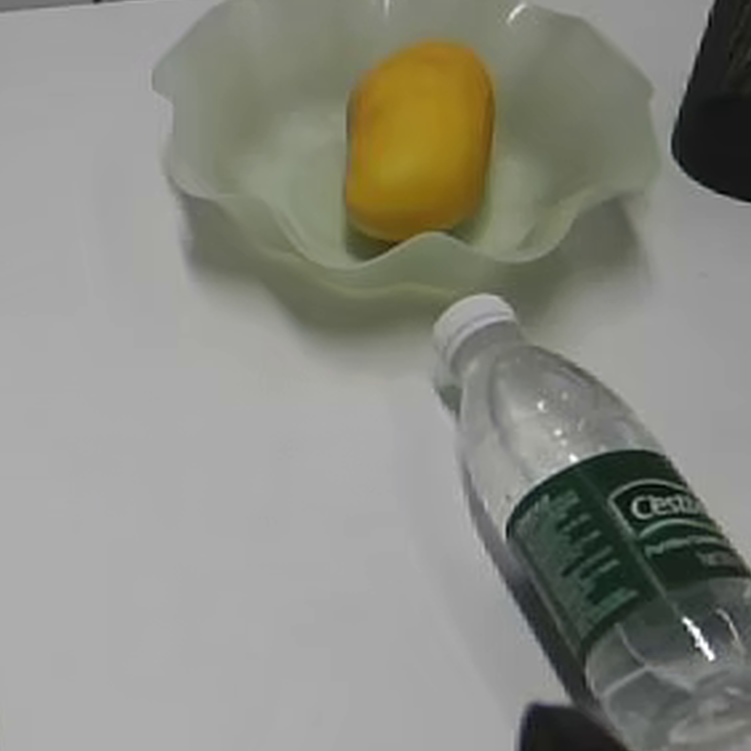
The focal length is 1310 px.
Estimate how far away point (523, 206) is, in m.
0.577
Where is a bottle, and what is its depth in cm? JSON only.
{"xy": [683, 643], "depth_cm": 36.5}
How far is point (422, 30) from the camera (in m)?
0.618
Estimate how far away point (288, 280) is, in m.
0.546
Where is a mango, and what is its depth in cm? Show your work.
Position in the image: (422, 110)
Endpoints: (349, 138), (490, 144)
Size in pixels = √((490 − 349)² + (144 − 138)²) = 141 px
True size ≈ 5.9 cm
Distance = focal length × true size / size in pixels = 1310 × 5.9 / 141 = 54.8 cm
